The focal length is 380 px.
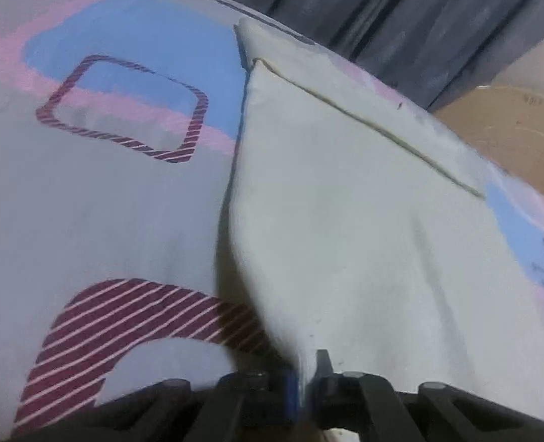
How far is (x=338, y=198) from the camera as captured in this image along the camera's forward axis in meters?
0.24

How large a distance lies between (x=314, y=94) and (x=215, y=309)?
10.98 inches

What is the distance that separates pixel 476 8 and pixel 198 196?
154.5 cm

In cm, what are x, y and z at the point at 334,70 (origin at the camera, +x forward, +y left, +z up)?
(47.0, -7.9, 20.5)

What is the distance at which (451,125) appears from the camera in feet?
5.07

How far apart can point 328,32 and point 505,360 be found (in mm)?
1403

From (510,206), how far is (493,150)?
1.35 meters

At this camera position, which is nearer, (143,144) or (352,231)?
(143,144)

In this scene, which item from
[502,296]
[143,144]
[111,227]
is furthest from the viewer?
[502,296]

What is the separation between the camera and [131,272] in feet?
0.43

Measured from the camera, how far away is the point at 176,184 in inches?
6.87

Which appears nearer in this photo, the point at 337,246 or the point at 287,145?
the point at 337,246

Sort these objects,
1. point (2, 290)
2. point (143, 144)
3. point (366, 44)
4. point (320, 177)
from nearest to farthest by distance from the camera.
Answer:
point (2, 290)
point (143, 144)
point (320, 177)
point (366, 44)

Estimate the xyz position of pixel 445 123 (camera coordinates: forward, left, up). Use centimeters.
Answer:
(153.7, -77.6, 46.8)

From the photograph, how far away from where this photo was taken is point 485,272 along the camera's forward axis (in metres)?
0.29

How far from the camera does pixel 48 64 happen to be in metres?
0.19

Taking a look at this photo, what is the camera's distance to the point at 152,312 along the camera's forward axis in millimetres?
123

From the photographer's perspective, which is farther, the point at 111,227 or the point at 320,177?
the point at 320,177

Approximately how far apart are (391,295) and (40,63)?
10.33 inches

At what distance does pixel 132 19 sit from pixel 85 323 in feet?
0.98

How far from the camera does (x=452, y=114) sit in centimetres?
151.7

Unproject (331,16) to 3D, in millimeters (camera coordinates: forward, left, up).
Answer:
(1287, -209, 803)

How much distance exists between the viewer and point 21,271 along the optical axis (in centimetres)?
10.7
